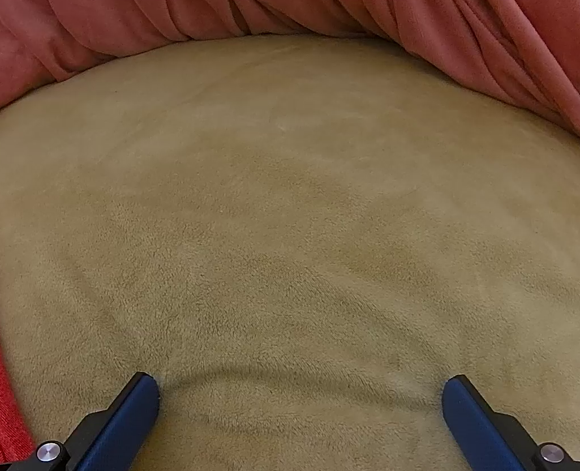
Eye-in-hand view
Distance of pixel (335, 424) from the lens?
3.2 inches
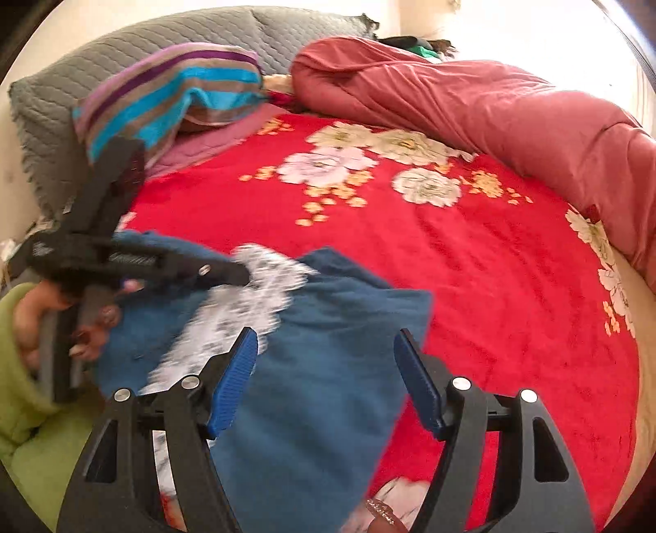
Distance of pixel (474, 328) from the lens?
7.3 inches
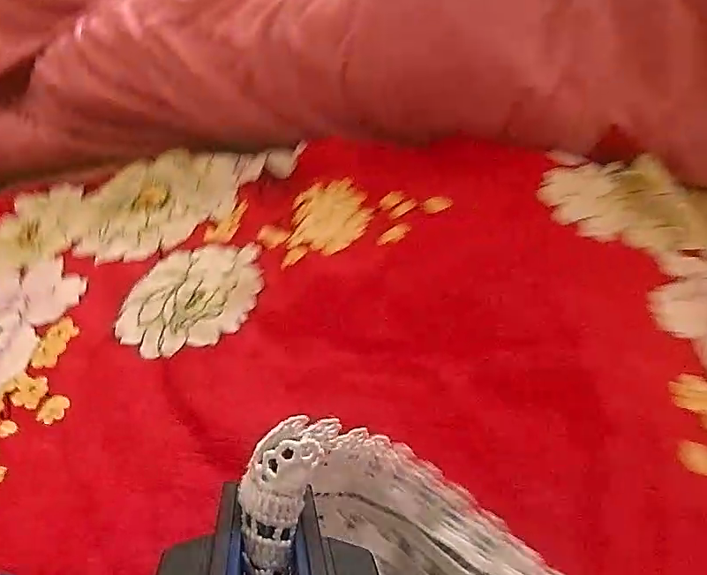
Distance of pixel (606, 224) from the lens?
14.0 inches
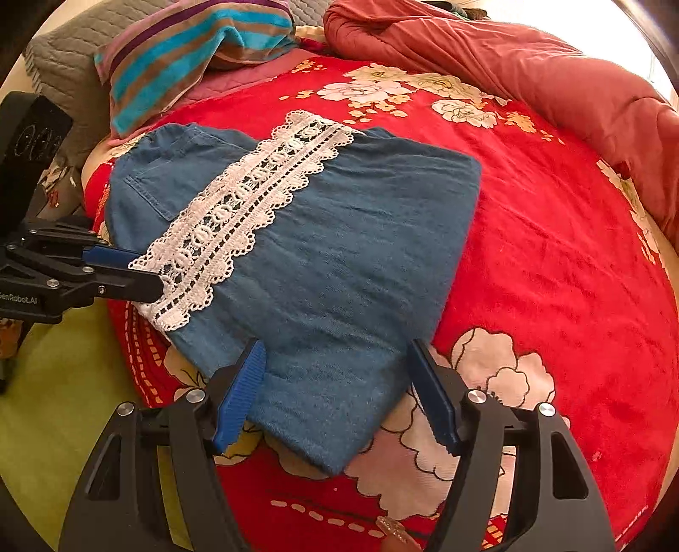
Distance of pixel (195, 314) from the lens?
4.8 inches
